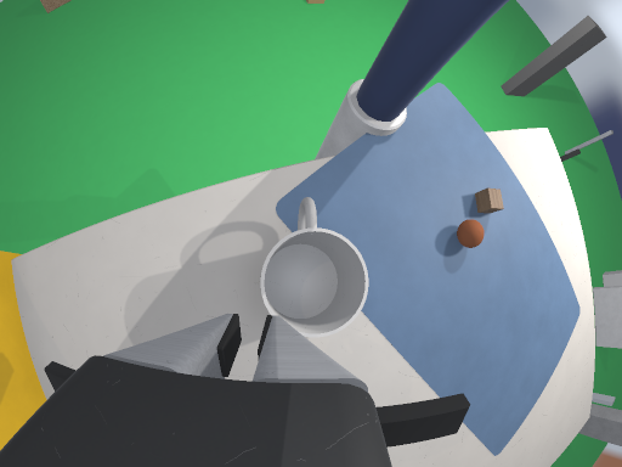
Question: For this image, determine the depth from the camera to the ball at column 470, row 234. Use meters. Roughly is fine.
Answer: 0.32 meters

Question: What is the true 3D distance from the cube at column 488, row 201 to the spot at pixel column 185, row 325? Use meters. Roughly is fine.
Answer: 0.43 meters

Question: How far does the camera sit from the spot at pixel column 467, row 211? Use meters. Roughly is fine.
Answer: 0.37 meters

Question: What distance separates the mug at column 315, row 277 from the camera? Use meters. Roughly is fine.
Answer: 0.31 meters

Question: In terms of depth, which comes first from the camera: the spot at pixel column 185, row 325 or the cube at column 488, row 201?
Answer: the spot at pixel column 185, row 325

